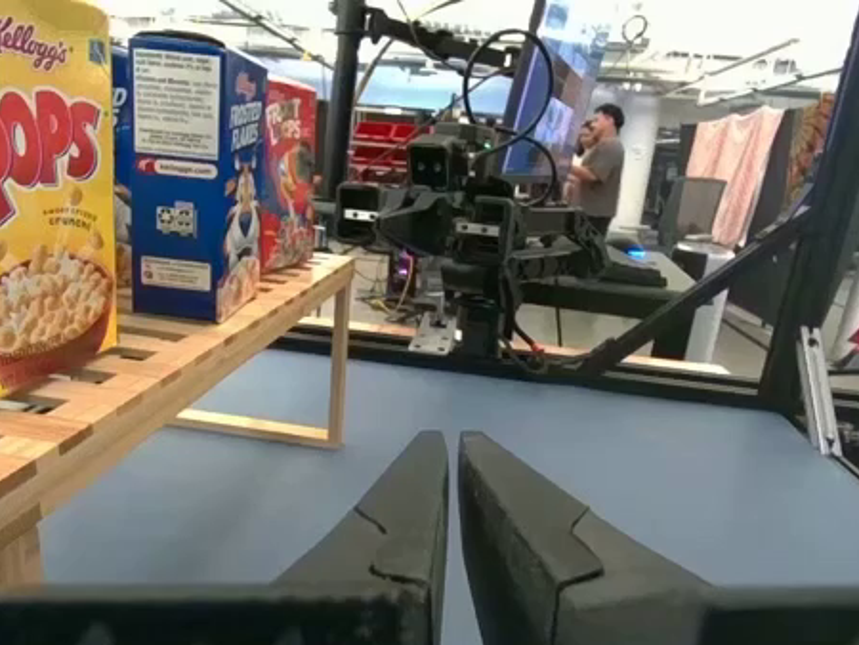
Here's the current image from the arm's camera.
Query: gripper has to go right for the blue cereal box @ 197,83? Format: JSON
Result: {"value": false}
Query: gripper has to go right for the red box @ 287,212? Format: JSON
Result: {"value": false}
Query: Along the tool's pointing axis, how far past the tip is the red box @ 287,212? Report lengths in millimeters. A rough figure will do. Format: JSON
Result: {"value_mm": 296}
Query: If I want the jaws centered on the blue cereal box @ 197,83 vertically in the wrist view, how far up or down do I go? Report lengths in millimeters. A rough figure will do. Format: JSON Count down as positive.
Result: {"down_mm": -72}
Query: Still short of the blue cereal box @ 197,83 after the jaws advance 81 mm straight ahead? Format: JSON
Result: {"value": true}
